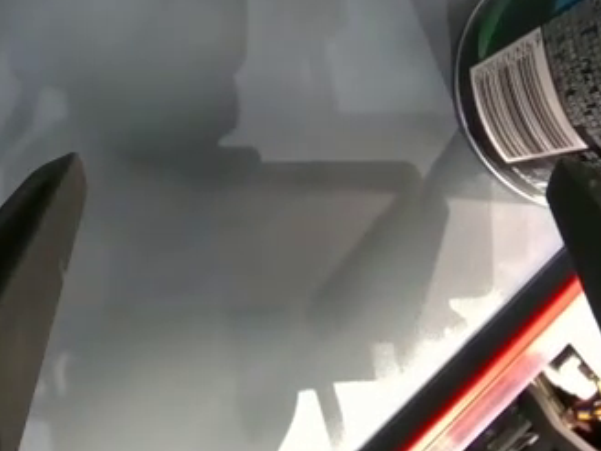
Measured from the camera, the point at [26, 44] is 15.2cm away.
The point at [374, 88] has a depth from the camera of 16.0cm.
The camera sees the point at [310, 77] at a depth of 15.9cm.
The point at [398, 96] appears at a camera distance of 16.1cm.
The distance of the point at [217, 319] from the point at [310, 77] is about 6.9cm.
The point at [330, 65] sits 15.9cm from the camera.
